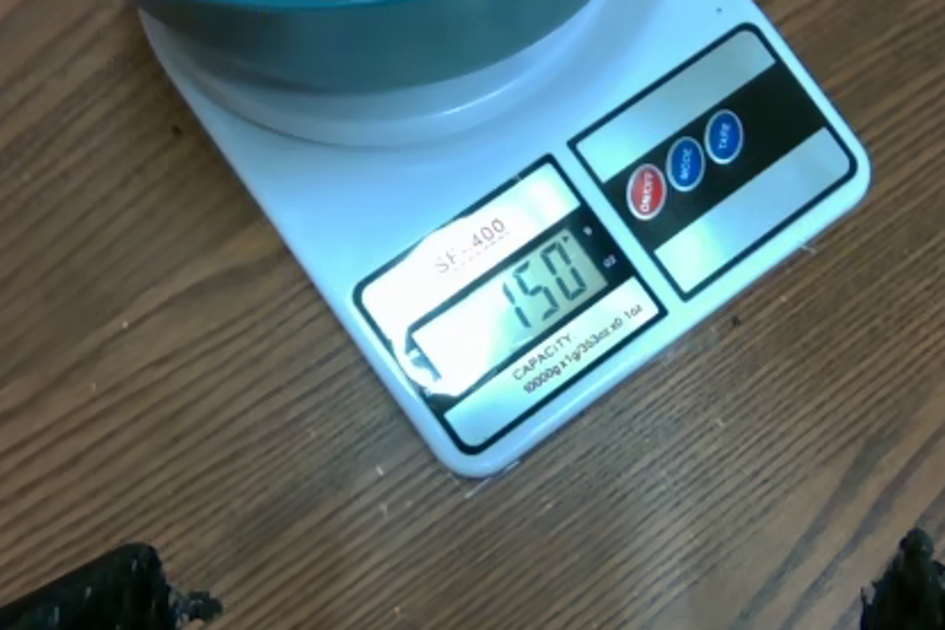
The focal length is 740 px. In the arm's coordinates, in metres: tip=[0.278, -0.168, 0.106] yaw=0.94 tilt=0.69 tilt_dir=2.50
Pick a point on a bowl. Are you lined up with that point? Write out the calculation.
Bowl: pixel (376, 42)
Spot straight below the gripper: (527, 544)
Gap right in the picture ≈ -0.030 m
Gap up in the picture ≈ 0.098 m
Picture right, in the arm's axes = (cos(yaw), sin(yaw)) = (cos(0.94), sin(0.94)) = (0.590, 0.808)
Picture up, in the arm's axes = (-sin(yaw), cos(yaw)) = (-0.808, 0.590)
Move = gap right * picture right + gap up * picture up = -0.030 * (0.590, 0.808) + 0.098 * (-0.808, 0.590) = (-0.097, 0.034) m
New position = tip + move = (0.278, -0.168) + (-0.097, 0.034) = (0.181, -0.134) m
Distance to move = sqrt((-0.097)^2 + 0.034^2) = 0.103 m
Lined up (within 0.02 m)? 0.103 >= 0.02, so no
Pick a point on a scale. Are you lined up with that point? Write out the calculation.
Scale: pixel (716, 212)
Spot straight below the gripper: (527, 544)
Gap right in the picture ≈ 0.053 m
Gap up in the picture ≈ 0.092 m
Picture right, in the arm's axes = (cos(yaw), sin(yaw)) = (cos(0.94), sin(0.94)) = (0.590, 0.808)
Picture up, in the arm's axes = (-sin(yaw), cos(yaw)) = (-0.808, 0.590)
Move = gap right * picture right + gap up * picture up = 0.053 * (0.590, 0.808) + 0.092 * (-0.808, 0.590) = (-0.043, 0.097) m
New position = tip + move = (0.278, -0.168) + (-0.043, 0.097) = (0.235, -0.071) m
Distance to move = sqrt((-0.043)^2 + 0.097^2) = 0.106 m
Lined up (within 0.02 m)? 0.106 >= 0.02, so no
